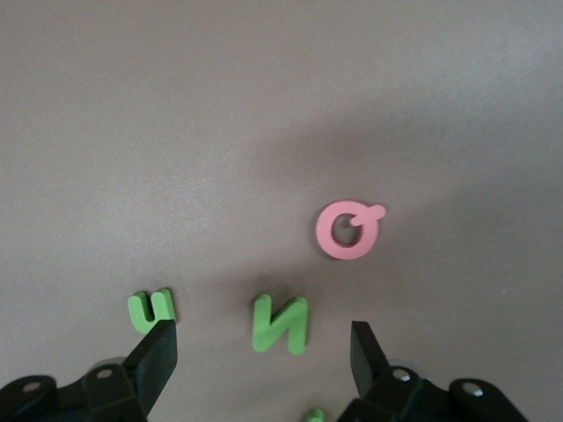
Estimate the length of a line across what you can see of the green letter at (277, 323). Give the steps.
Real span ≈ 3.0 cm
Endpoints: (253, 322), (306, 326)
Apparent span = sqrt((306 - 253)^2 + (326 - 322)^2) = 53 px
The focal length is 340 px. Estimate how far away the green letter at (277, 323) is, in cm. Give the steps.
Distance = focal length * real span / apparent span = 340 * 3.0 / 53 = 19.2 cm
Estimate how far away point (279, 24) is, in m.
0.182
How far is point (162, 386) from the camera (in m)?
0.137
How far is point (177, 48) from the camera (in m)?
0.186
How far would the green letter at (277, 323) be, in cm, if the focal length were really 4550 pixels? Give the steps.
Distance = focal length * real span / apparent span = 4550 * 3.0 / 53 = 257.5 cm
